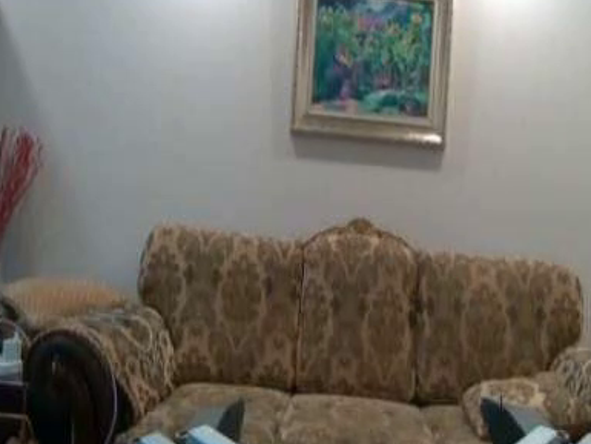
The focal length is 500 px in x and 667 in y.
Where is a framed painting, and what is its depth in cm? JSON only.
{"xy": [375, 28], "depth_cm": 256.9}
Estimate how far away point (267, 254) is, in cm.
230.8
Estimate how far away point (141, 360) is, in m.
1.898
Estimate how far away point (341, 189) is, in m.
2.588
